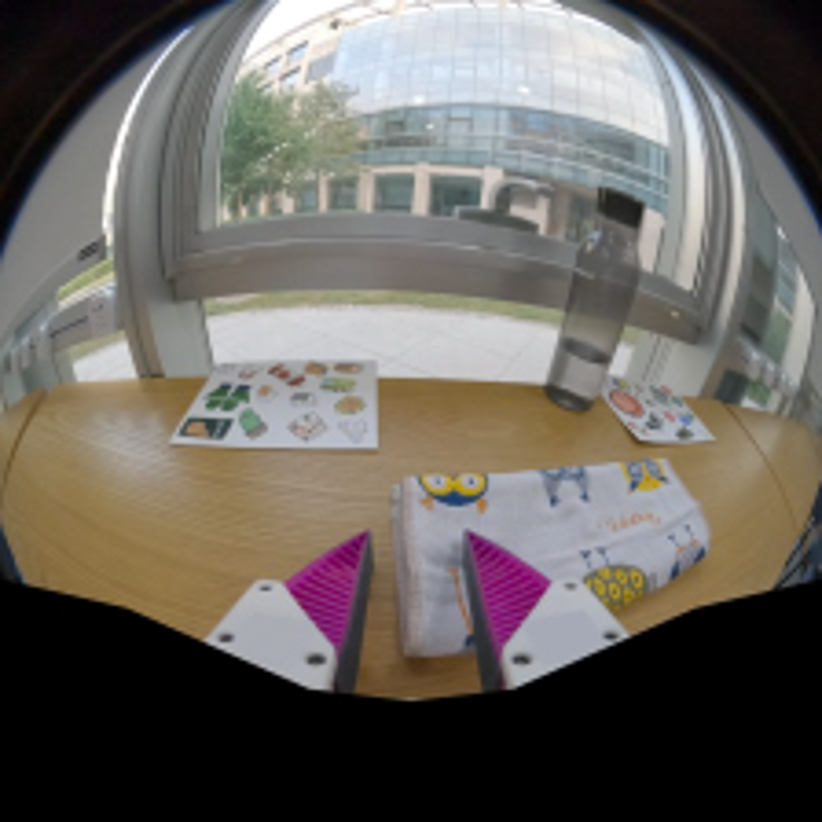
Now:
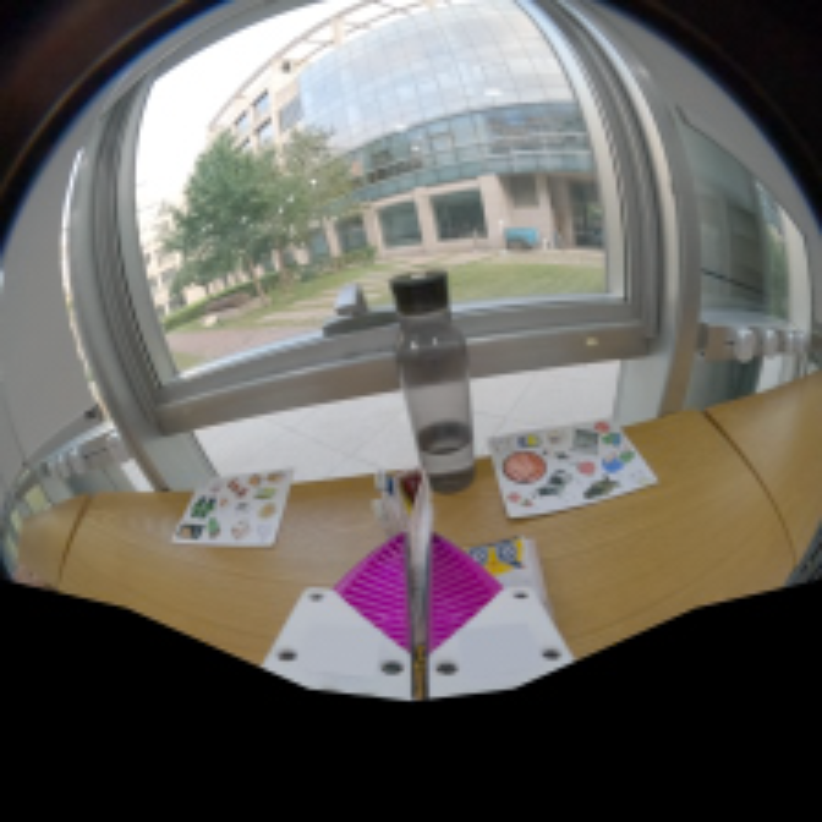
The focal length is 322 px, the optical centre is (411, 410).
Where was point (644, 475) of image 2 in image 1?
[706, 433]
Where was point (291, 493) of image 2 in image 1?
[380, 388]
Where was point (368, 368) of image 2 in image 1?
[506, 265]
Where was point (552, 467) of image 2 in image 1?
[647, 409]
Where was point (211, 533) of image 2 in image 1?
[248, 431]
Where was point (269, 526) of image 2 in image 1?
[361, 423]
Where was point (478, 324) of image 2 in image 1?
hidden
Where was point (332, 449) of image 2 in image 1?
hidden
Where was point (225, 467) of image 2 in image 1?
hidden
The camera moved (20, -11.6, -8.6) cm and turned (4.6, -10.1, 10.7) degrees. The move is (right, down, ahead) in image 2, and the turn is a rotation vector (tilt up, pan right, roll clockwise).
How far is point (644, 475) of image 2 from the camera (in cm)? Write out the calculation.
Match in image 1: (706, 433)
Lens distortion: too large to triangulate
Depth ≈ 32.8 cm
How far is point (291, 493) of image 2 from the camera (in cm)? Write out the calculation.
Match in image 1: (380, 388)
Lens distortion: too large to triangulate
Depth ≈ 43.0 cm
